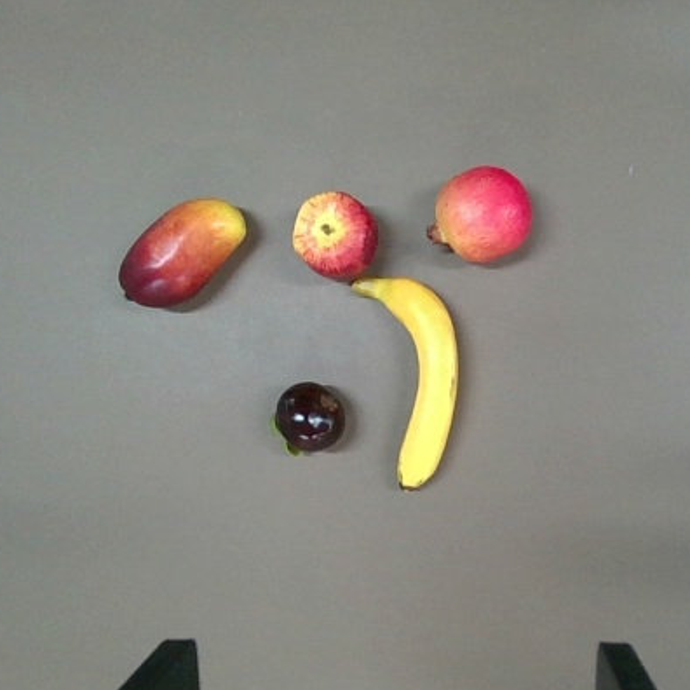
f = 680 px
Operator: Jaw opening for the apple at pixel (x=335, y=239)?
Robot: 6.7 cm
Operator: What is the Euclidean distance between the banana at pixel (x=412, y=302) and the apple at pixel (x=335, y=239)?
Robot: 8.1 cm
